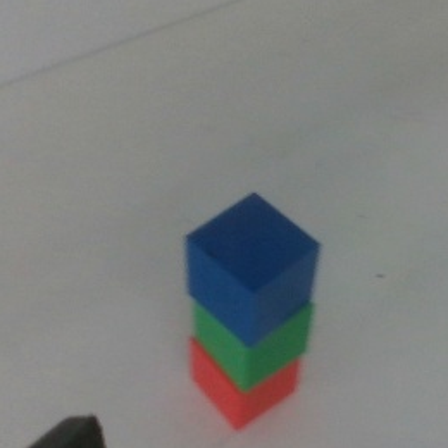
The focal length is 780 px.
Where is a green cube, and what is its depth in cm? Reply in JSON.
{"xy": [248, 362], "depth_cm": 43.7}
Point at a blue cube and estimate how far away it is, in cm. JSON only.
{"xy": [252, 255], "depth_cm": 40.0}
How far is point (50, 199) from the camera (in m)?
0.61
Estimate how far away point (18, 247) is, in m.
0.58
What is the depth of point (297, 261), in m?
0.40
